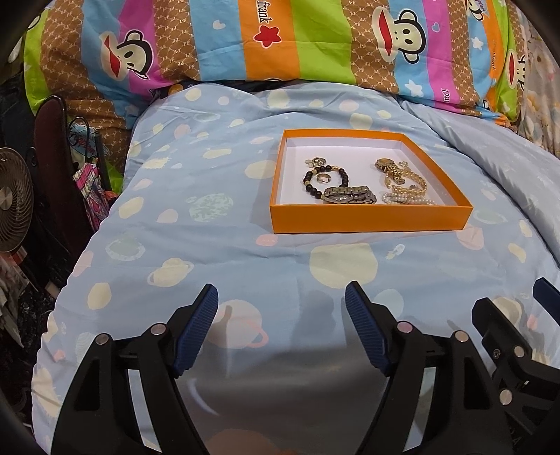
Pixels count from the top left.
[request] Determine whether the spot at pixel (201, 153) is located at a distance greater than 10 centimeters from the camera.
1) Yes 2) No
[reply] 1
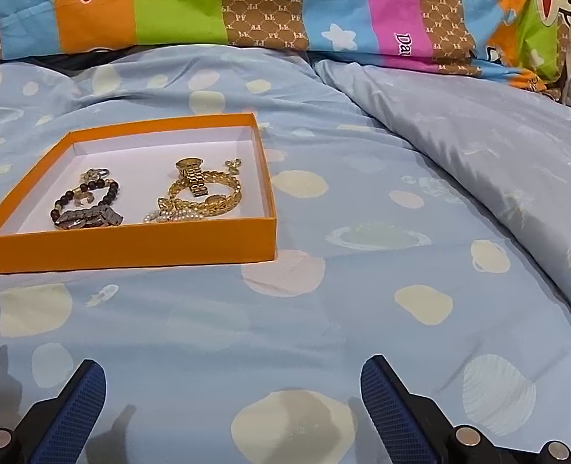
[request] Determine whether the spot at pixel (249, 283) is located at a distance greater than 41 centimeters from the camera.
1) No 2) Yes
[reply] 1
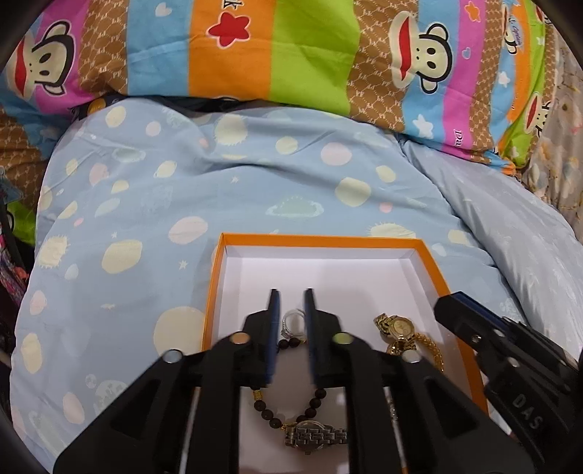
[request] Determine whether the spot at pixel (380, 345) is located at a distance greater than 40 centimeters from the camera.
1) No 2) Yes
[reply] 1
